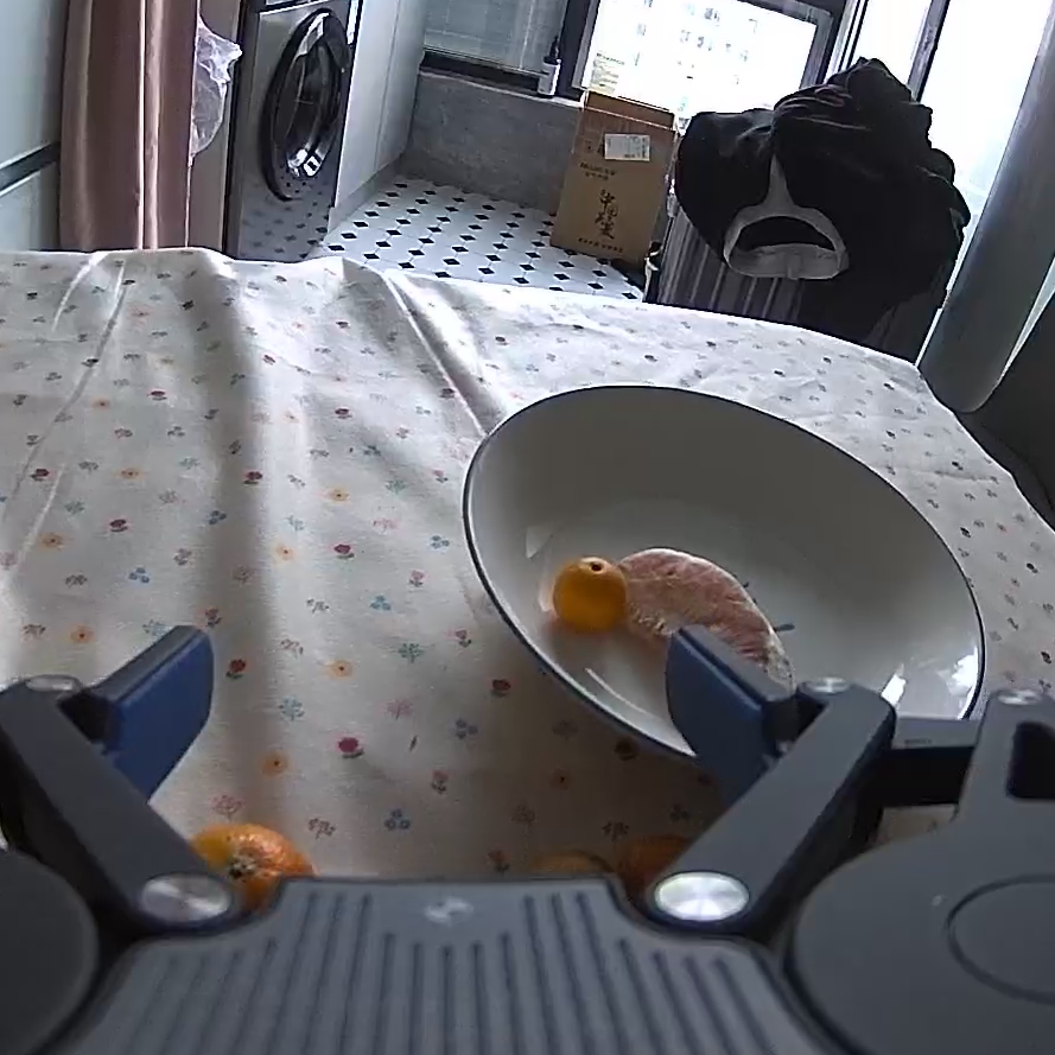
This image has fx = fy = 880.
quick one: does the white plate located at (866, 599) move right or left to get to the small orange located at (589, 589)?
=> left
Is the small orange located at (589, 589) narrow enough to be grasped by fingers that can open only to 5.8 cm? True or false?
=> True.
